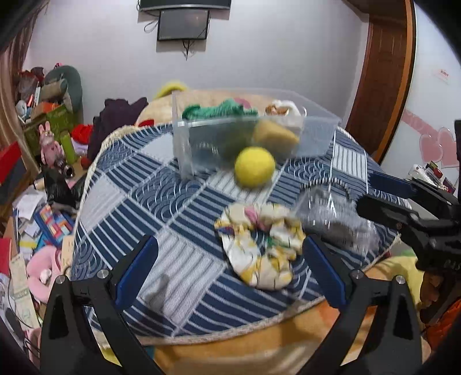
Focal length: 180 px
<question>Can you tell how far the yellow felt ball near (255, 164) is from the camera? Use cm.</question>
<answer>20 centimetres</answer>
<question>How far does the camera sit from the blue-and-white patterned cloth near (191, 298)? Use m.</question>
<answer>0.12 metres</answer>
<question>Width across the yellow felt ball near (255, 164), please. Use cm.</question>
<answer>5 centimetres</answer>
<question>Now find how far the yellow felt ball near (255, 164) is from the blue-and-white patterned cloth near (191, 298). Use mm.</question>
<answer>151 millimetres</answer>
